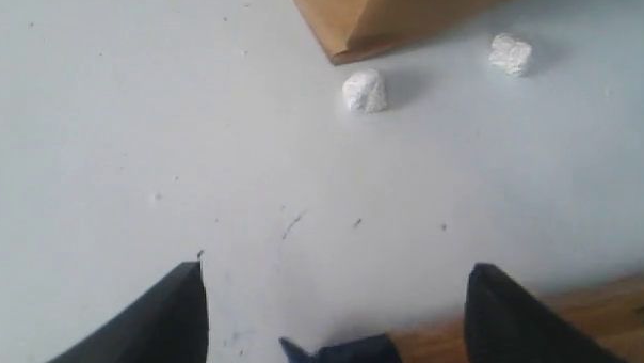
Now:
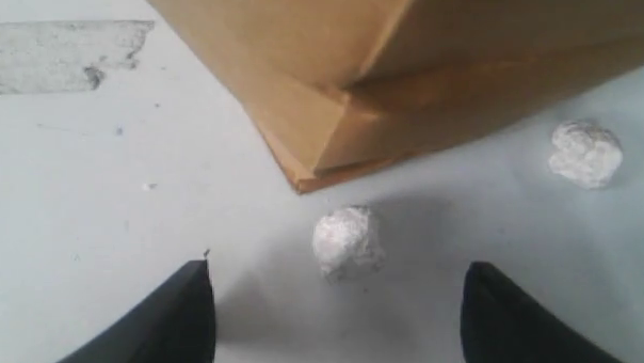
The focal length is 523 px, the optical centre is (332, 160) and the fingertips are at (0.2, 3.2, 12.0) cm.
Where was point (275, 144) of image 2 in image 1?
[321, 29]
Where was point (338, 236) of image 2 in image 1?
[360, 81]
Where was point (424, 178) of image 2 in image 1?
[411, 63]
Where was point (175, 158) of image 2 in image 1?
[257, 38]
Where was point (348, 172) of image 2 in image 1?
[364, 52]
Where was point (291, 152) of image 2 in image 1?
[333, 30]
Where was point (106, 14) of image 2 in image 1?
out of view
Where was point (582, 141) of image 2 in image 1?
[508, 41]
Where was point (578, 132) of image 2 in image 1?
[506, 37]
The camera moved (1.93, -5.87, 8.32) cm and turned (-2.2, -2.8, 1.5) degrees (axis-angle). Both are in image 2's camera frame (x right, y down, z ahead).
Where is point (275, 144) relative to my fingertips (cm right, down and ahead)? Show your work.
In image 1: (321, 29)
Lens distortion: small
Without the rotation = (321, 29) rotated by (2.2, 2.8, -1.5) degrees = (343, 7)
Shift in y = 7 - 144 = -137 px
Pixels from centre = 7 - 160 = -153 px
Depth = (focal length * move down - pixels from centre * move ahead) / shift = (523 * (-5.87) - (-153) * 8.32) / (-137) = (-3070.01 - (-1272.96)) / (-137) = -1797.05 / (-137) = 13.1 cm
Right of the camera = (x - centre x) * depth / focal length = (275 - 332) * 13.1 / 523 = -1.4 cm
Down from the camera = (y - centre y) * depth / focal length = (144 - 160) * 13.1 / 523 = -0.4 cm
From the fingertips = (right, down, depth) - fingertips = (-1.4, -0.4, 13.1) - (0.2, 3.2, 12.0) = (-1.6, -3.6, 1.1) cm
Between the fingers? no
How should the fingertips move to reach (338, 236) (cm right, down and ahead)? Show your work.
In image 1: (360, 81)
Lens distortion: small
Without the rotation = (360, 81) rotated by (2.2, 2.8, -1.5) degrees = (384, 59)
Shift in y = 59 - 236 = -177 px
Pixels from centre = 59 - 160 = -101 px
Depth = (focal length * move down - pixels from centre * move ahead) / shift = (523 * (-5.87) - (-101) * 8.32) / (-177) = (-3070.01 - (-840.32)) / (-177) = -2229.69 / (-177) = 12.6 cm
Right of the camera = (x - centre x) * depth / focal length = (338 - 332) * 12.6 / 523 = 0.1 cm
Down from the camera = (y - centre y) * depth / focal length = (236 - 160) * 12.6 / 523 = 1.8 cm
From the fingertips = (right, down, depth) - fingertips = (0.1, 1.8, 12.6) - (0.2, 3.2, 12.0) = (-0.1, -1.4, 0.6) cm
Between the fingers? maybe
